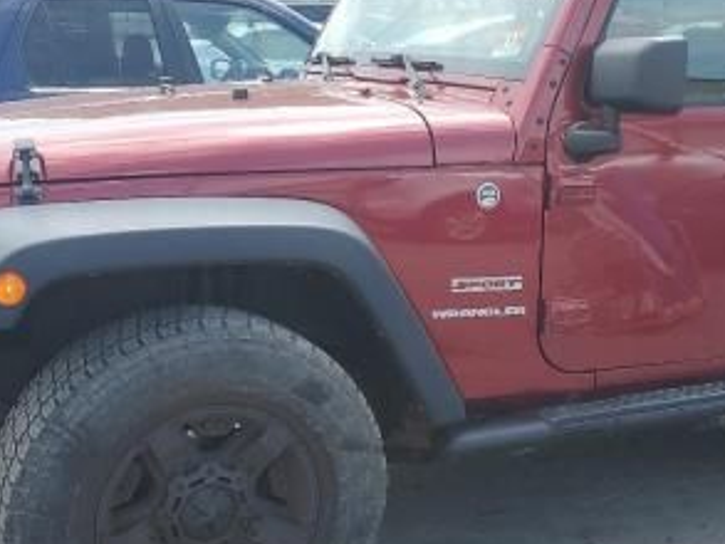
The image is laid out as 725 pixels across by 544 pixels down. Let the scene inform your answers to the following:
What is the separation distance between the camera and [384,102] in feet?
11.8

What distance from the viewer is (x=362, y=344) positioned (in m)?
3.56

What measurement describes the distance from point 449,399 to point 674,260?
801mm

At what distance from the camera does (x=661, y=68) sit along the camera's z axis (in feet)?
10.4

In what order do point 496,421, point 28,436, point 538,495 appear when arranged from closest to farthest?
point 28,436 < point 496,421 < point 538,495

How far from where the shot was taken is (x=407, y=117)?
11.0 feet

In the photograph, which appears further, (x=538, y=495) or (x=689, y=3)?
(x=538, y=495)

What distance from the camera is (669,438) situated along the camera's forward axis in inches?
194

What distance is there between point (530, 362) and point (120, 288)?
1115mm

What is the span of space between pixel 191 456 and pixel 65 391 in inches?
13.2

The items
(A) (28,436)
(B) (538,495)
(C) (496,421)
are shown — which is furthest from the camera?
(B) (538,495)

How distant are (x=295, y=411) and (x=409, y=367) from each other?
1.15 ft

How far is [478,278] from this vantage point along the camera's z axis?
3354mm

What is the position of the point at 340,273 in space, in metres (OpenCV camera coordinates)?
(-0.05, 0.00, 3.13)

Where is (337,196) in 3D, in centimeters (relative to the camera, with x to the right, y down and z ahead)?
(-6, -19, 319)

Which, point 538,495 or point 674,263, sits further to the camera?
point 538,495

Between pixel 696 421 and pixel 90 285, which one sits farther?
pixel 696 421

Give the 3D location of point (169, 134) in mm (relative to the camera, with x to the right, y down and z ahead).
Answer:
(-469, -335, 3177)

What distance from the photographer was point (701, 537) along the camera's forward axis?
13.2 feet

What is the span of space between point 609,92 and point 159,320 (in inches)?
50.3

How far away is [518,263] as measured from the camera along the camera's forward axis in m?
3.39

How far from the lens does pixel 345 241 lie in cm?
310

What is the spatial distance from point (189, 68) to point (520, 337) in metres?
4.04
